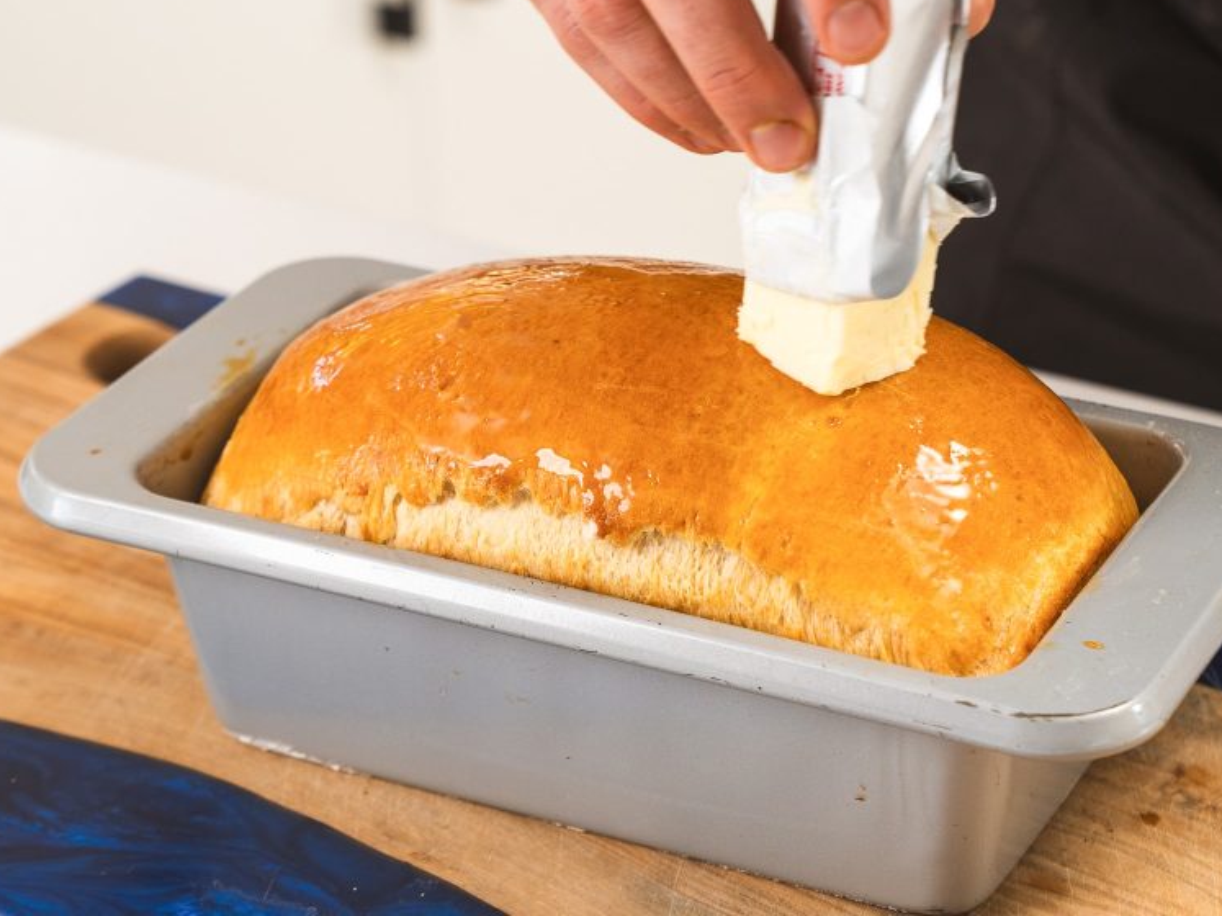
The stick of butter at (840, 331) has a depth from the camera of 598mm.
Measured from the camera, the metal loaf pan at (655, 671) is 590mm away.
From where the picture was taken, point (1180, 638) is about 566mm away.
